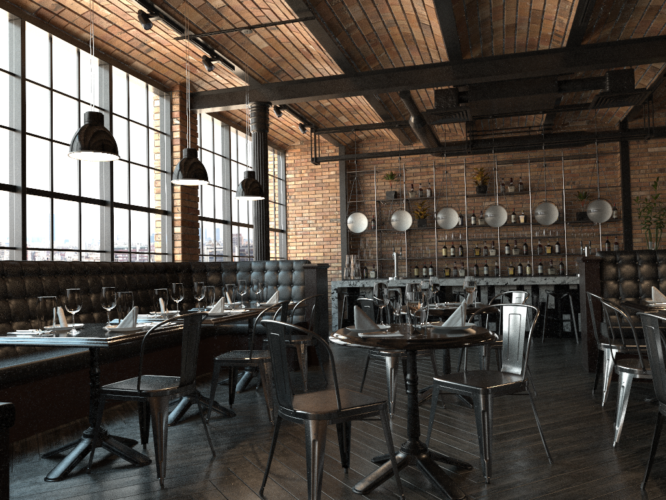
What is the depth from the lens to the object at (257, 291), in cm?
562.4
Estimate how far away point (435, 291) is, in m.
4.83
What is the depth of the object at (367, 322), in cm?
297.9
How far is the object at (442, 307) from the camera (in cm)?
448.4
